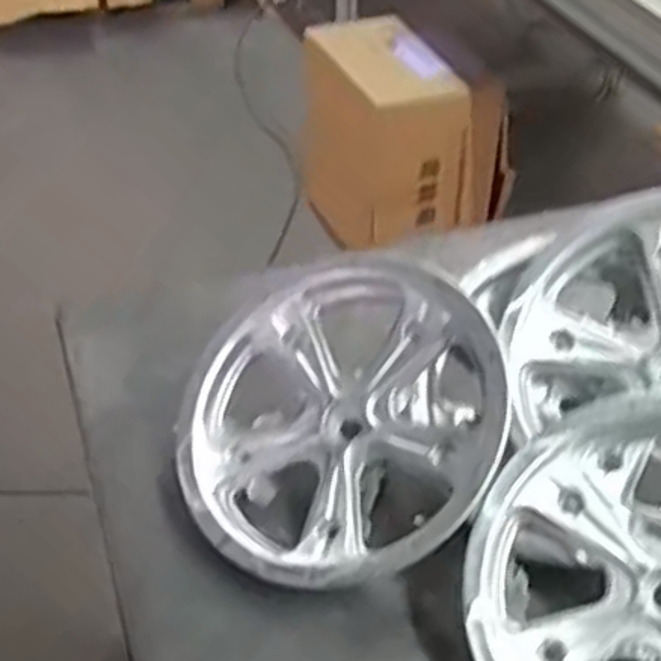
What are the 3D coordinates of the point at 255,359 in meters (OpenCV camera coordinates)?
(-0.052, 0.021, 0.647)

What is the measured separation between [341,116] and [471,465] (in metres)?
1.35

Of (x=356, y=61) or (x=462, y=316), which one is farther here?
(x=356, y=61)

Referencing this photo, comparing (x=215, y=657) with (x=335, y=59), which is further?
(x=335, y=59)

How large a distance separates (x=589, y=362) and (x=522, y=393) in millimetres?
46

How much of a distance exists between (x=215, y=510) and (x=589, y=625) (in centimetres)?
23.3

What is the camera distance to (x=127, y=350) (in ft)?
2.40

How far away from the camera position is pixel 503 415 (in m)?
0.54

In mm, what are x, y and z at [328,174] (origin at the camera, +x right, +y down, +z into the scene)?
(-4, -298, 1843)

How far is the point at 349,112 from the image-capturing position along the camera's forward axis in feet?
5.90

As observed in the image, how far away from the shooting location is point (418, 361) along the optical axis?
0.59 meters

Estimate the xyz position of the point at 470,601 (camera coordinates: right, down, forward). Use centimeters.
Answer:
(7.7, 14.9, 49.7)

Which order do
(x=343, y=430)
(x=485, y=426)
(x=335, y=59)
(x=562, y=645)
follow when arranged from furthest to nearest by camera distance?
(x=335, y=59) → (x=343, y=430) → (x=485, y=426) → (x=562, y=645)

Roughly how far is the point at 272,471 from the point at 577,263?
0.24m

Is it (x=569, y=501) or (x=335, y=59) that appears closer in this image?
(x=569, y=501)

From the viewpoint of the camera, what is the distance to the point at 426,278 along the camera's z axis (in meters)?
0.59

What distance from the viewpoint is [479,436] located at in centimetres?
54.6

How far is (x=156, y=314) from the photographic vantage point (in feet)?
2.52

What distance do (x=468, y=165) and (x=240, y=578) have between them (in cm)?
149.8

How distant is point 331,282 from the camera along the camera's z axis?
626 mm

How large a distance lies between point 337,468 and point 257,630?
109 millimetres

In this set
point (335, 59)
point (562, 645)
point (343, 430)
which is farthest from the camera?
point (335, 59)

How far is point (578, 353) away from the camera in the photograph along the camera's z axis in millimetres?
599
